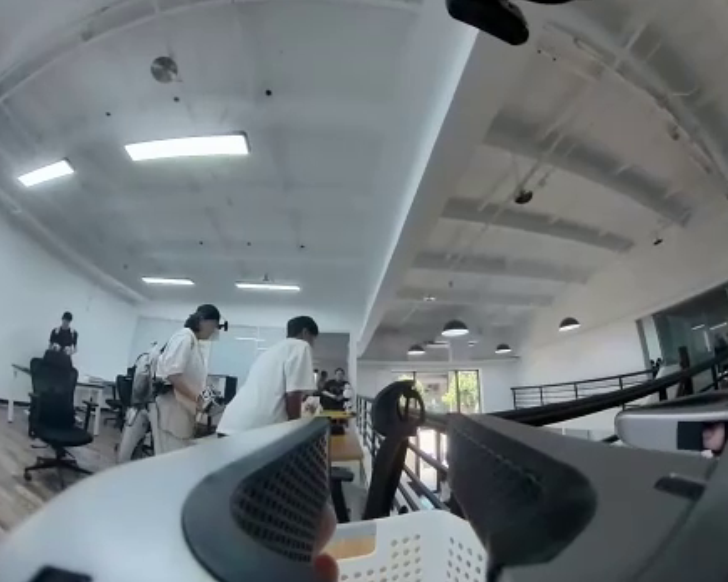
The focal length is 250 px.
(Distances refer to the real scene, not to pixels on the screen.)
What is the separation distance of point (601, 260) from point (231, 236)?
8.125 meters

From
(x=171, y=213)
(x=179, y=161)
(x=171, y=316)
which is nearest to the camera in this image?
(x=179, y=161)

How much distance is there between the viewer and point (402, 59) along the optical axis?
1742 millimetres

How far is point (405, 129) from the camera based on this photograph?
8.053ft

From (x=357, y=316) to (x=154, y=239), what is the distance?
15.220 feet

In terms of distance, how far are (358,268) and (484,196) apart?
300.7 cm

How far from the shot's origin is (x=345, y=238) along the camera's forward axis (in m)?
4.469

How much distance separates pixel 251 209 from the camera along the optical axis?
12.267 feet

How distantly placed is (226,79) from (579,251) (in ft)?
21.881

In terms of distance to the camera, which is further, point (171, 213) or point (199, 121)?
point (171, 213)

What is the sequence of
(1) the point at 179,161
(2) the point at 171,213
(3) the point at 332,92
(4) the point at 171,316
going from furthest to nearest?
1. (4) the point at 171,316
2. (2) the point at 171,213
3. (1) the point at 179,161
4. (3) the point at 332,92

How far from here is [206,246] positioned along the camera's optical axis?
4692 mm

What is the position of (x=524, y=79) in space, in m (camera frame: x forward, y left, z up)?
(1.697, -1.470, 2.027)

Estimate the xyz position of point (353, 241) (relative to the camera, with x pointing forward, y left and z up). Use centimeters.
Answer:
(455.1, 18.8, 89.8)

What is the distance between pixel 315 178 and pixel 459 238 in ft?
8.881

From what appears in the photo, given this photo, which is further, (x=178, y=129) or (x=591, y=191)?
(x=591, y=191)

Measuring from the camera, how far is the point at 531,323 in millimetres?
6602

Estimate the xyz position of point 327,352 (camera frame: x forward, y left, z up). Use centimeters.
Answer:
(533.9, 79.9, -130.9)

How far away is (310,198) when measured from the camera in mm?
3524

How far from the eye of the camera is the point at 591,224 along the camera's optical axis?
143.56 inches

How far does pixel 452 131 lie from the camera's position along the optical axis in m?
0.949

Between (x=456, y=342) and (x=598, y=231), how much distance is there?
4.343 m

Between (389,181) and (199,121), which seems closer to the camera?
(199,121)
